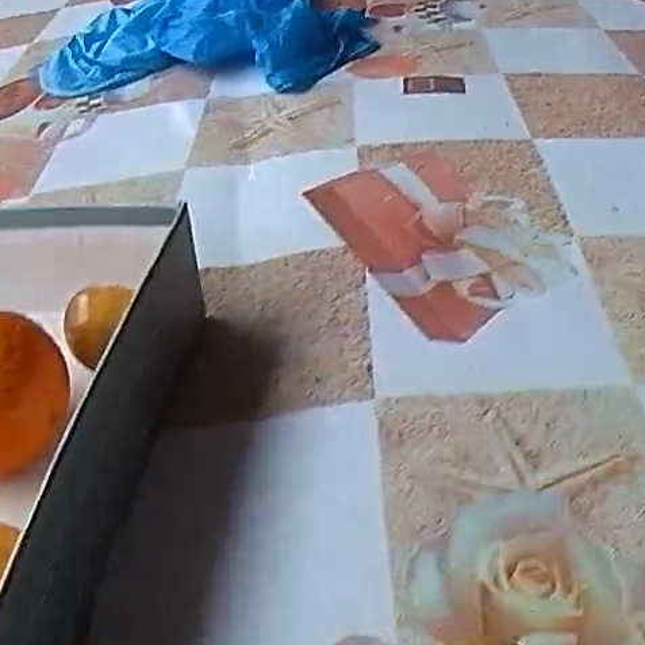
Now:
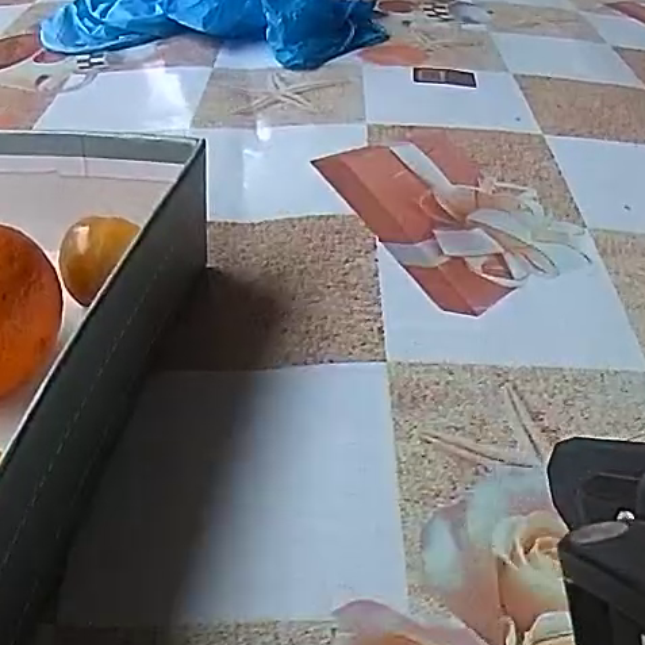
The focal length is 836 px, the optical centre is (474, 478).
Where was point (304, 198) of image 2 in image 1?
[297, 233]
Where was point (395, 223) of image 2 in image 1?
[384, 252]
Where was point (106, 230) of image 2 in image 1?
[103, 299]
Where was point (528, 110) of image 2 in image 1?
[517, 113]
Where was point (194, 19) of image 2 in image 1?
[184, 51]
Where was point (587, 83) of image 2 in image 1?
[578, 75]
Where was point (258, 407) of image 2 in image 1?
[257, 458]
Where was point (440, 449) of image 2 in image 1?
[426, 483]
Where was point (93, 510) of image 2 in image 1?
[112, 569]
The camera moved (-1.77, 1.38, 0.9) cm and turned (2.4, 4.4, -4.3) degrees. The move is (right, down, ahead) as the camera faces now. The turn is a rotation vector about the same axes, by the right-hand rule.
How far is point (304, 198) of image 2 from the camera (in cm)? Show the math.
Match in image 1: (297, 233)
Lens distortion: too large to triangulate
Depth ≈ 23.3 cm
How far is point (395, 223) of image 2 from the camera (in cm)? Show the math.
Match in image 1: (384, 252)
Lens distortion: too large to triangulate
Depth ≈ 22.8 cm
